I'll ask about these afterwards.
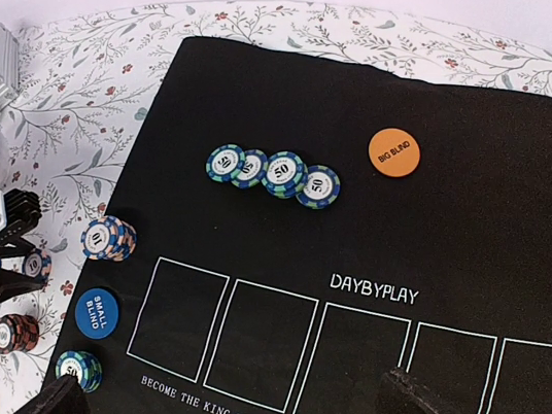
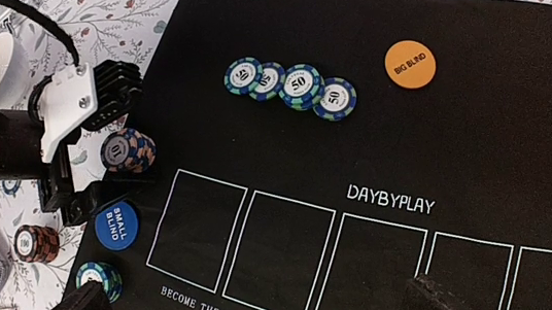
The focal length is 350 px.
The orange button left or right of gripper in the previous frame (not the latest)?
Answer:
right
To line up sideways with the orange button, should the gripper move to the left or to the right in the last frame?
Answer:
right
